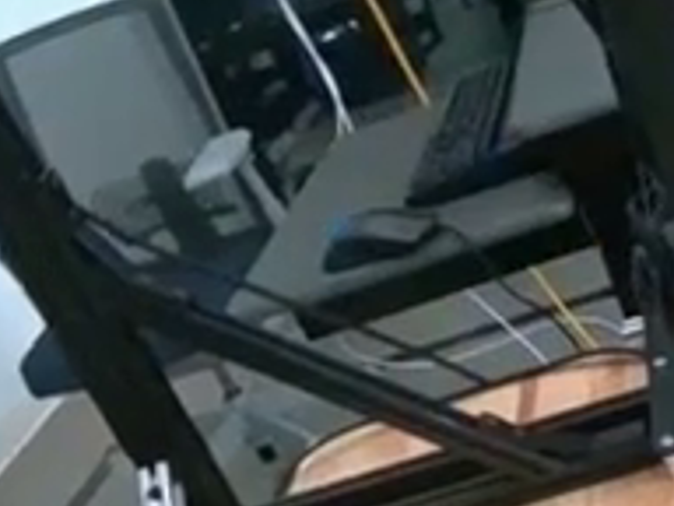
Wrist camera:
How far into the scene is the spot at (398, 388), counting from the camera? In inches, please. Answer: Estimated at 29.1 inches.
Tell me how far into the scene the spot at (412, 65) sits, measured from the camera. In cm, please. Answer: 368.4 centimeters, roughly.
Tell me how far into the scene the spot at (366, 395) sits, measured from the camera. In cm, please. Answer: Somewhere near 73.4 centimeters.
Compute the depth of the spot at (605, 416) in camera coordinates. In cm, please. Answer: The depth is 75.0 centimeters.
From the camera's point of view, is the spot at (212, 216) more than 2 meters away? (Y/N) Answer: Y
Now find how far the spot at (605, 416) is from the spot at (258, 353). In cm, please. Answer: Best guess: 22.8 centimeters.
